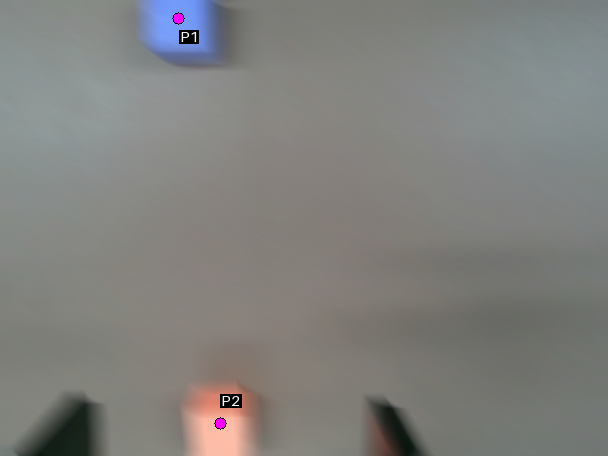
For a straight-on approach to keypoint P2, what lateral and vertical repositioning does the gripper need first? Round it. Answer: 4 cm to the left; 19 cm down
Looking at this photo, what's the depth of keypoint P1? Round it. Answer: 45 cm
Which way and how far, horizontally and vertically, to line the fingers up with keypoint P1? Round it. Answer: 7 cm to the left; 24 cm up
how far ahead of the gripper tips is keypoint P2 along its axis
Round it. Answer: 35 cm
